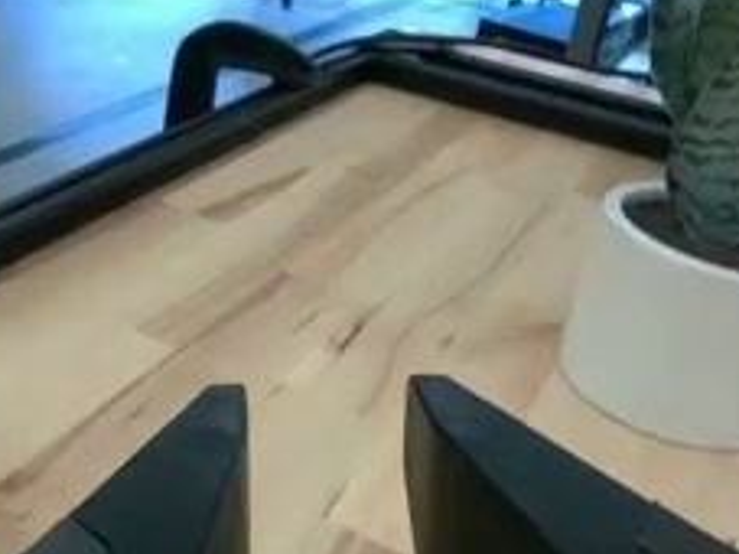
camera depth of the spot at pixel (1, 50): 355.9 cm
the spot at pixel (558, 109) to the spot at pixel (493, 415) depth separation: 67.5 cm
the spot at pixel (561, 399) distance to camera: 44.8 cm
straight-line distance the spot at pixel (613, 128) to the spot at pixel (63, 314): 45.7 cm
line length the spot at pixel (118, 138) to the spot at pixel (1, 50): 87.6 cm
